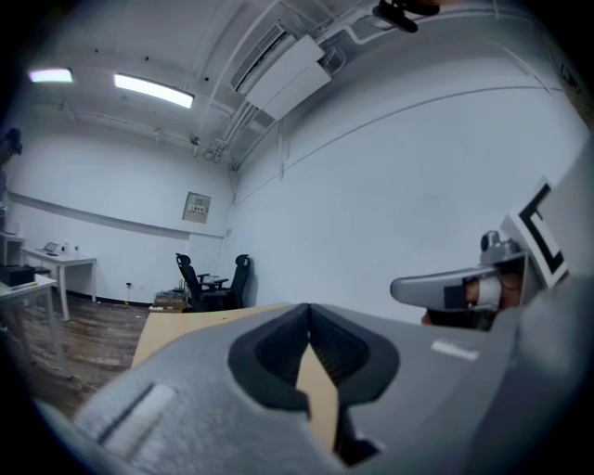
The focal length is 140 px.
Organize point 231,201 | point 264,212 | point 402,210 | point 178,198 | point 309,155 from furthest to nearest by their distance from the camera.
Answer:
point 231,201, point 178,198, point 264,212, point 309,155, point 402,210

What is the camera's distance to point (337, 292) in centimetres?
83.2

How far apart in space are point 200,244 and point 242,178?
1443 millimetres

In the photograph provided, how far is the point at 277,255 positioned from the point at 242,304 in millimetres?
796

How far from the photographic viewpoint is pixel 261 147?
199.3cm

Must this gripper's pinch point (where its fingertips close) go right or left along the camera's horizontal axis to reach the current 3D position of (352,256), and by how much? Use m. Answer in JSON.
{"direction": "right", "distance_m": 0.292}

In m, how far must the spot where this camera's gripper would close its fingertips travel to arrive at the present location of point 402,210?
0.769

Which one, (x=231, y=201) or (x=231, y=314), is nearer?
(x=231, y=314)

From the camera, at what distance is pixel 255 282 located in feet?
5.044

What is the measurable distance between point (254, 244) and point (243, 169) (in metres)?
1.747

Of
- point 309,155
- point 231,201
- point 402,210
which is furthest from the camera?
point 231,201

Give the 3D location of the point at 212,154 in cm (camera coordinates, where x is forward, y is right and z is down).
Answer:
(209.9, -166.4, -152.1)

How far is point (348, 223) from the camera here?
0.857m

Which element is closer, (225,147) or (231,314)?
(231,314)

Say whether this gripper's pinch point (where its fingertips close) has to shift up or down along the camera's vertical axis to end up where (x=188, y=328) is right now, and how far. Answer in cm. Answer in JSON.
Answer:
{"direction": "down", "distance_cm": 38.5}

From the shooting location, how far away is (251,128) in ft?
5.893

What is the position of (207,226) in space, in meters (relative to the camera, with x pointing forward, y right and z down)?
(2.246, -1.716, -0.177)

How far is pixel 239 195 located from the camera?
236.0 centimetres

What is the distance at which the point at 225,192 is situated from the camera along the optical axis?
250.2 cm

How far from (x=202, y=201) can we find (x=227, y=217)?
55.2cm

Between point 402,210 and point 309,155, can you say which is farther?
point 309,155

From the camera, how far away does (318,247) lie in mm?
992

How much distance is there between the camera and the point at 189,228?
6.657ft

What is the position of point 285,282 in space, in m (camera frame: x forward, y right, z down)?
(1.185, -0.147, 0.404)

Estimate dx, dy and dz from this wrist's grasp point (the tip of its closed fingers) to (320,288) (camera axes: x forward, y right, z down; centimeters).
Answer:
(81.5, 11.9, 30.2)

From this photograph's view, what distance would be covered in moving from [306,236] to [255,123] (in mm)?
1954

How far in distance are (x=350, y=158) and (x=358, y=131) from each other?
0.831 ft
